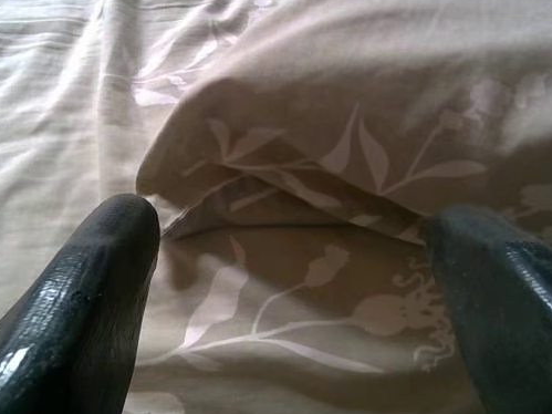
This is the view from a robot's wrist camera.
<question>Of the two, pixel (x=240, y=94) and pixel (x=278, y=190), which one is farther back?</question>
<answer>pixel (x=278, y=190)</answer>
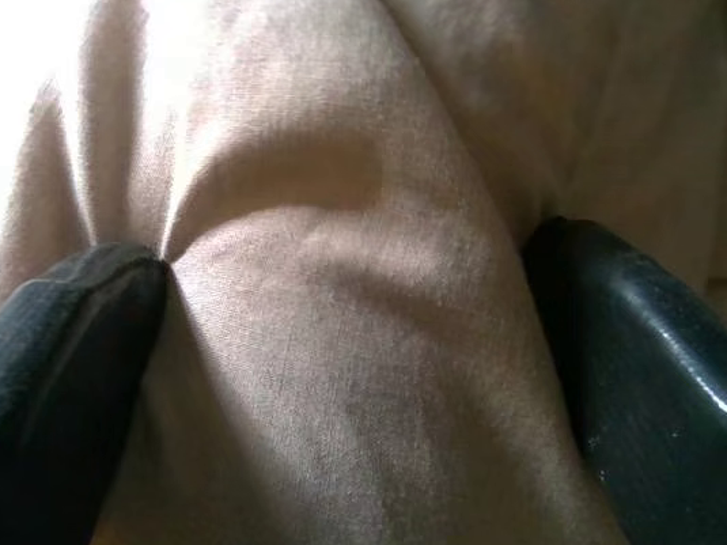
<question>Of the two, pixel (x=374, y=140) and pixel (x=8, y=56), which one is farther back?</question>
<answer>pixel (x=8, y=56)</answer>
